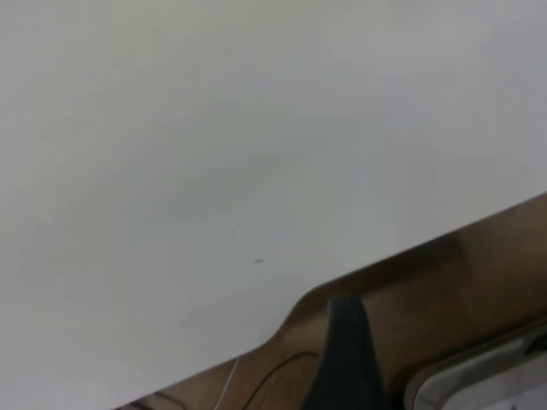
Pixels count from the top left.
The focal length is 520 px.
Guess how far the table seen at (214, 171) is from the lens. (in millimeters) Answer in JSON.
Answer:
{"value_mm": 410}
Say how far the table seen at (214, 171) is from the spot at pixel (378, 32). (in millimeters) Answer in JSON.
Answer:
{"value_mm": 174}
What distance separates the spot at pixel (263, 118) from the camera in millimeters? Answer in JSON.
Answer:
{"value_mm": 416}
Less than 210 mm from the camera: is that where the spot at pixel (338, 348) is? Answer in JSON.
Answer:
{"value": true}
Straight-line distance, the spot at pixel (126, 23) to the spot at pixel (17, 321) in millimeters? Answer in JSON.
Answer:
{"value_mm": 252}
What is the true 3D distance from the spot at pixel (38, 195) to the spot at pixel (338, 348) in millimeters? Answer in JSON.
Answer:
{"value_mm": 370}
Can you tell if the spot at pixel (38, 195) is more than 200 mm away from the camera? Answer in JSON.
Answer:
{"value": true}
